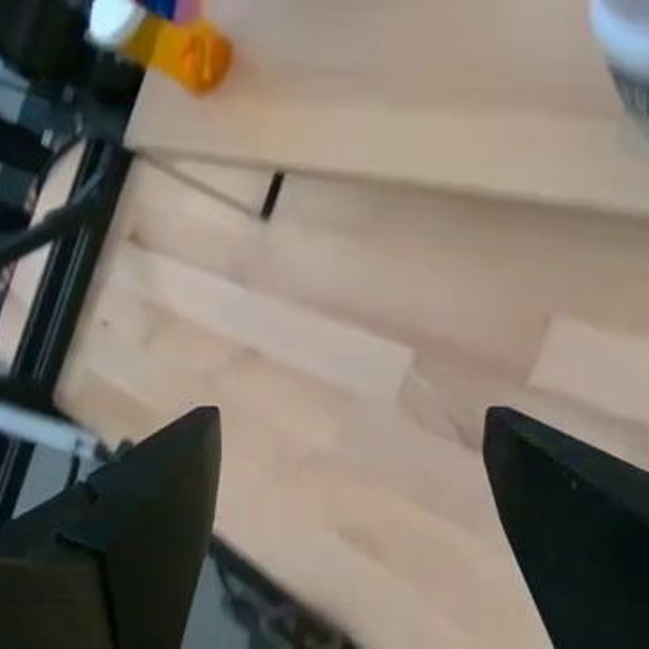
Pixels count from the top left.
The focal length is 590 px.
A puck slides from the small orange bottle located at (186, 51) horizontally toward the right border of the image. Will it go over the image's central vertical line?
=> yes
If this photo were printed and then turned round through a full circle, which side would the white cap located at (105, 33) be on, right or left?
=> left
